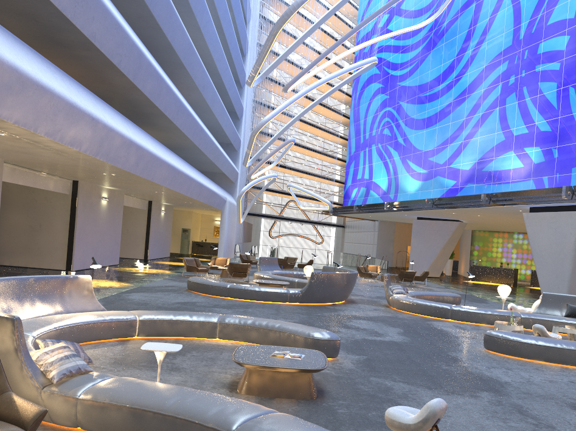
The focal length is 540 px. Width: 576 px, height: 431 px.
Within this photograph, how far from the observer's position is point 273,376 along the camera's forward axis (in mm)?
6287

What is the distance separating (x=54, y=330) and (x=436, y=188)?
91.7 ft

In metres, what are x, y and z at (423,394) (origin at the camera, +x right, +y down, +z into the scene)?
(1.75, 2.31, 6.87)

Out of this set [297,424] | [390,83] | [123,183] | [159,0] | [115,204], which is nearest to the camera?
[297,424]

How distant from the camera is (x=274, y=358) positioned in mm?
6536

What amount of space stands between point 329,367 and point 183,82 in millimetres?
21900

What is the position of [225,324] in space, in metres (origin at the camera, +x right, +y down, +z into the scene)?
(-1.07, 1.87, 9.17)

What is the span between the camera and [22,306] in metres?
7.87

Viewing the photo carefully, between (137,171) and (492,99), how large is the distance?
64.5 feet

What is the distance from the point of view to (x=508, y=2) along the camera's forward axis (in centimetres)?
2775

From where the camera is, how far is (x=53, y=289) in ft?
27.8

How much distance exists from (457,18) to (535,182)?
41.5 feet

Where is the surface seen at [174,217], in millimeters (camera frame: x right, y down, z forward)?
(-9219, 182, 43726)

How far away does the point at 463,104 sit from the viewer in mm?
30663

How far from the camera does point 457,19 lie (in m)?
32.1

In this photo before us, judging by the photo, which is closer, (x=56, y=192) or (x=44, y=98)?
(x=44, y=98)

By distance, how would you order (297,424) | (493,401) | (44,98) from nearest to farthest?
(297,424) → (493,401) → (44,98)

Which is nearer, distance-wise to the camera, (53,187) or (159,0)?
(159,0)

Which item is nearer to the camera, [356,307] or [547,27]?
[356,307]

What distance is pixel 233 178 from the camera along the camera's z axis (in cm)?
4150

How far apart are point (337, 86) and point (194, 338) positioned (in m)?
25.1

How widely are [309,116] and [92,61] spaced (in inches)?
1666

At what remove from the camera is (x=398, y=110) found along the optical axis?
38062mm
